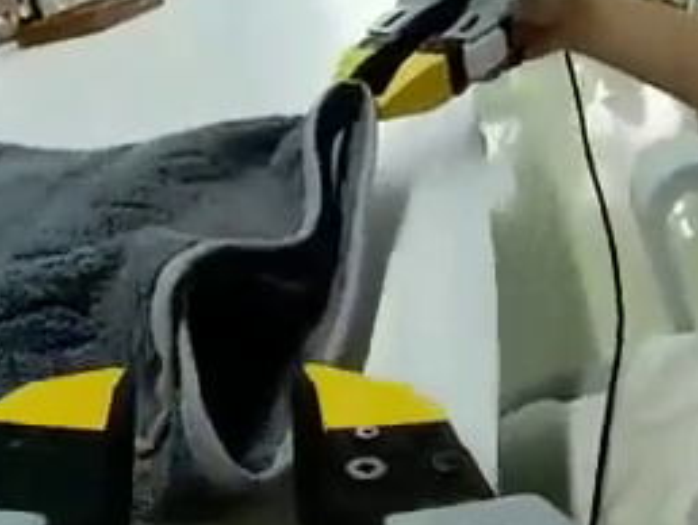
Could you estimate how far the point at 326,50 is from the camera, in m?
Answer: The point at 326,50 lies at roughly 0.592m from the camera.
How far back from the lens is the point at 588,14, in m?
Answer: Along the camera's viewing axis, the point at 588,14 is 0.357m out.
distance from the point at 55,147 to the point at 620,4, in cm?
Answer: The distance of the point at 55,147 from the point at 620,4 is about 46.3cm.
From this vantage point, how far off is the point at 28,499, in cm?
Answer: The point at 28,499 is at a depth of 6.6cm.
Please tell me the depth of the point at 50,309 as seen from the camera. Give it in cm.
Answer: The point at 50,309 appears at a camera distance of 17.5cm.
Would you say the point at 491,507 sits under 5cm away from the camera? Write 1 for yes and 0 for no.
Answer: 0
